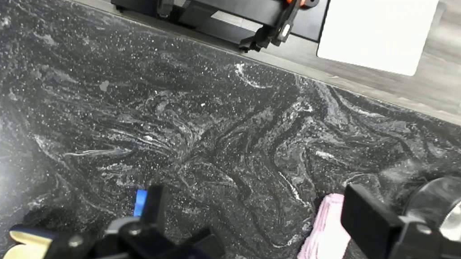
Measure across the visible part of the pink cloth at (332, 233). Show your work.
Actual size: about 6.8 cm
Opposite edges: (313, 225), (348, 240)
Apparent size = sqrt((348 - 313)^2 + (240 - 225)^2) = 38 px
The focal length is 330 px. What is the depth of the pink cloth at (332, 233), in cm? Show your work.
Distance = focal length * actual size / apparent size = 330 * 6.8 / 38 = 59.1 cm
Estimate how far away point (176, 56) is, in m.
0.497
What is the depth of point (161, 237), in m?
0.111
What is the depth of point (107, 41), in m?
0.478
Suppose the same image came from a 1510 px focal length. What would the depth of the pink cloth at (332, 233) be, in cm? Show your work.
Distance = focal length * actual size / apparent size = 1510 * 6.8 / 38 = 270.2 cm
